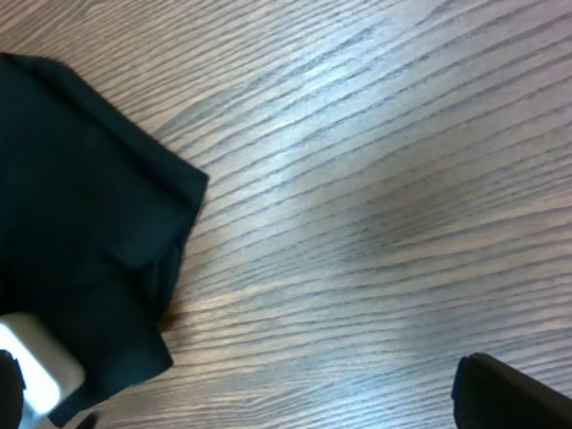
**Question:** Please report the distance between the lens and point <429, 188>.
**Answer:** Roughly 27.0 cm.

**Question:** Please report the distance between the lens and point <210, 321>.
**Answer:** Roughly 30.7 cm.

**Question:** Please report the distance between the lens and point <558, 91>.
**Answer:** Roughly 25.1 cm.

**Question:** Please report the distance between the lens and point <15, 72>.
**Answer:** Roughly 28.9 cm.

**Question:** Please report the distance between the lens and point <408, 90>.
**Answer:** Roughly 26.2 cm.

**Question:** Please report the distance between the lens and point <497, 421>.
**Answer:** Roughly 8.5 cm.

